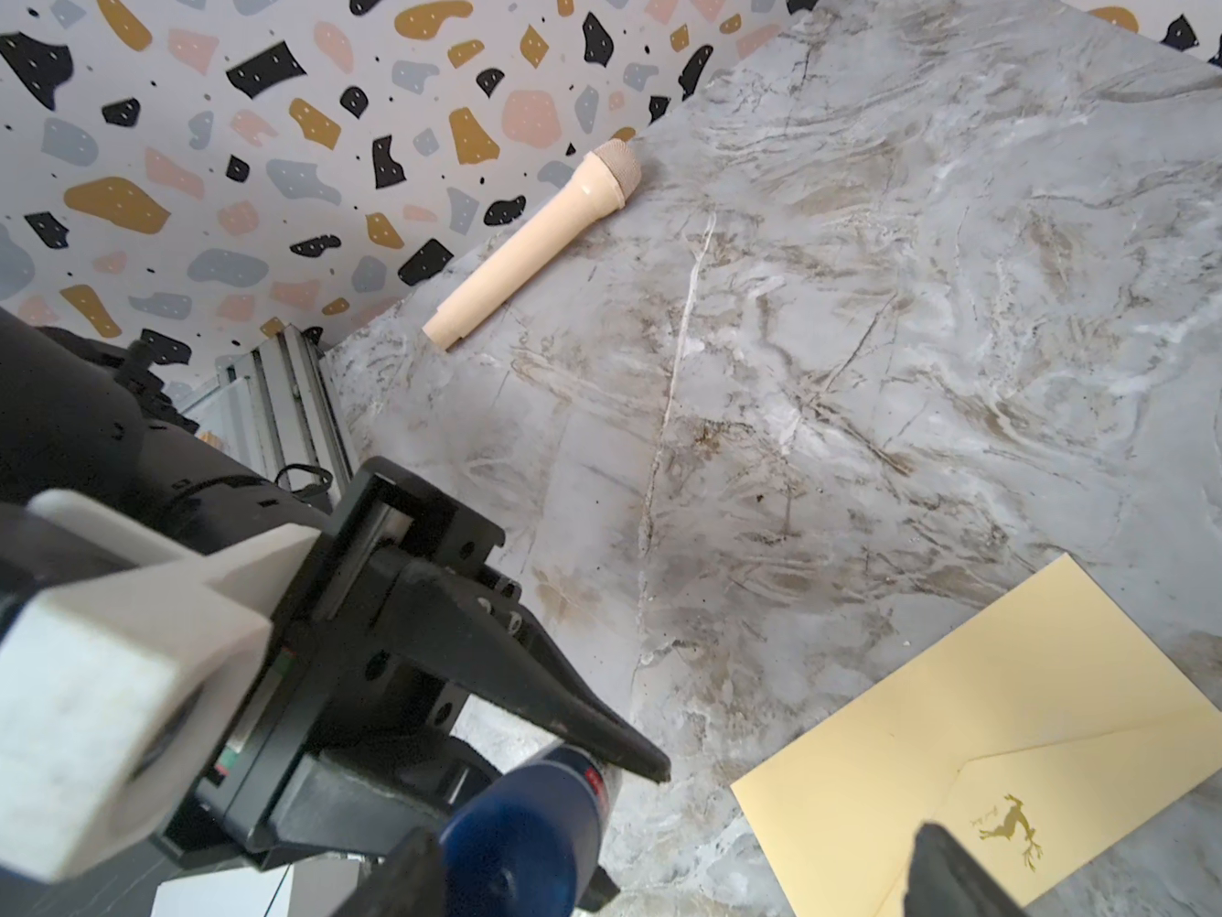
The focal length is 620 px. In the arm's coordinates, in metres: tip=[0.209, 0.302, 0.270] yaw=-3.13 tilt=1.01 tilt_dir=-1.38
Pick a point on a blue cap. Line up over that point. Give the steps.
Blue cap: pixel (519, 867)
Going straight down, the gripper lands at: (809, 871)
Offset right in the image: about -0.025 m
Offset up in the image: about -0.001 m
Image right, in the arm's axes = (cos(yaw), sin(yaw)) = (cos(-3.13), sin(-3.13)) = (-1.000, -0.012)
Image up, in the arm's axes = (-sin(yaw), cos(yaw)) = (0.012, -1.000)
Move = offset right * image right + offset up * image up = -0.025 * (-1.000, -0.012) + (-0.001) * (0.012, -1.000) = (0.025, 0.001) m
Target = tip + move = (0.209, 0.302) + (0.025, 0.001) = (0.234, 0.303) m
Length of the move = sqrt(0.025^2 + 0.001^2) = 0.025 m
Lined up before the move (within 0.02 m)? 0.025 >= 0.02, so no
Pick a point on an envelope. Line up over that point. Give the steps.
Envelope: pixel (1047, 722)
Going straight down, the gripper lands at: (809, 871)
Offset right in the image: about 0.125 m
Offset up in the image: about 0.059 m
Image right, in the arm's axes = (cos(yaw), sin(yaw)) = (cos(-3.13), sin(-3.13)) = (-1.000, -0.012)
Image up, in the arm's axes = (-sin(yaw), cos(yaw)) = (0.012, -1.000)
Move = offset right * image right + offset up * image up = 0.125 * (-1.000, -0.012) + 0.059 * (0.012, -1.000) = (-0.124, -0.060) m
Target = tip + move = (0.209, 0.302) + (-0.124, -0.060) = (0.085, 0.242) m
Length of the move = sqrt((-0.124)^2 + (-0.060)^2) = 0.138 m
Lined up before the move (within 0.02 m)? 0.138 >= 0.02, so no
